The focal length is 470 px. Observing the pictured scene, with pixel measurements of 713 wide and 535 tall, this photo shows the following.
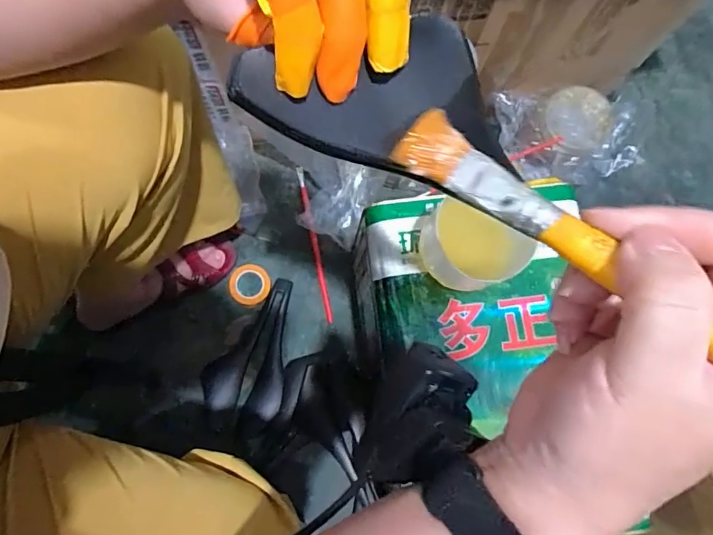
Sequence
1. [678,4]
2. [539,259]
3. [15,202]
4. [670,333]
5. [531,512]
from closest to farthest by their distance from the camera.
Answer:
[670,333]
[531,512]
[15,202]
[539,259]
[678,4]

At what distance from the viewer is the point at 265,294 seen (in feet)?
2.294

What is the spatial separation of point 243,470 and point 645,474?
310 mm

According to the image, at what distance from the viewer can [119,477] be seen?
0.334 m

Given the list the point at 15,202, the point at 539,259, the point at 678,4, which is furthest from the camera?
the point at 678,4

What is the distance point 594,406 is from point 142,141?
334 mm

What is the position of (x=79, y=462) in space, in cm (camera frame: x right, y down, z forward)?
(-21.3, 15.0, 34.6)

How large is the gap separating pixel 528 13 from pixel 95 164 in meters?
0.512

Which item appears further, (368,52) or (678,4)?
(678,4)

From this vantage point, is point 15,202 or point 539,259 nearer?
point 15,202

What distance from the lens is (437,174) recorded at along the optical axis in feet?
0.678

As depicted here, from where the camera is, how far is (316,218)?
28.72 inches

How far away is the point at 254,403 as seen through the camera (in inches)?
26.42

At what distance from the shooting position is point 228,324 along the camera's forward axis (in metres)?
0.702

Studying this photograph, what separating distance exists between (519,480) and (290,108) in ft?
0.551

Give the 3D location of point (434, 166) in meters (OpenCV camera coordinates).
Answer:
(0.033, -0.043, 0.206)

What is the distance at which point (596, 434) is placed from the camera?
154 millimetres

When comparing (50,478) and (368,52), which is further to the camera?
(50,478)

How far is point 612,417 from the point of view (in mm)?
151

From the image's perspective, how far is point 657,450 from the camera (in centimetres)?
14.5

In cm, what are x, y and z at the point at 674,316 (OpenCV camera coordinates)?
(9.1, 1.4, 14.2)

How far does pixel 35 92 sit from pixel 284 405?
496mm

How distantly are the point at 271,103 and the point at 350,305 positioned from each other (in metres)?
0.546
